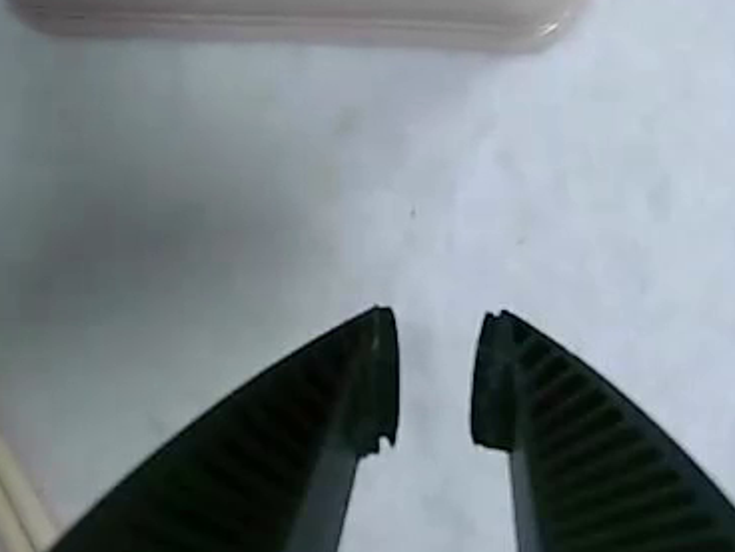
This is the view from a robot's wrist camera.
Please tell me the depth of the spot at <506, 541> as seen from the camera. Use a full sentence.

The spot at <506, 541> lies at roughly 197 mm from the camera.

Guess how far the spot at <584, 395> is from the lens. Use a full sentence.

The spot at <584, 395> is at a depth of 117 mm.

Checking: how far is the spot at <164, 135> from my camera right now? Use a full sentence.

The spot at <164, 135> has a depth from the camera of 221 mm.

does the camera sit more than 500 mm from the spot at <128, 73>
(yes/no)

no

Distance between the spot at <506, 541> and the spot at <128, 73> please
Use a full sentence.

Going straight from the spot at <506, 541> to the spot at <128, 73> covers 142 mm.

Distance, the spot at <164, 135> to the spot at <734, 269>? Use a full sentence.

Taking depth into account, the spot at <164, 135> and the spot at <734, 269> are 136 mm apart.

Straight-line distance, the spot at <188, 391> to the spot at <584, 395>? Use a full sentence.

From the spot at <188, 391> to the spot at <584, 395> it is 119 mm.

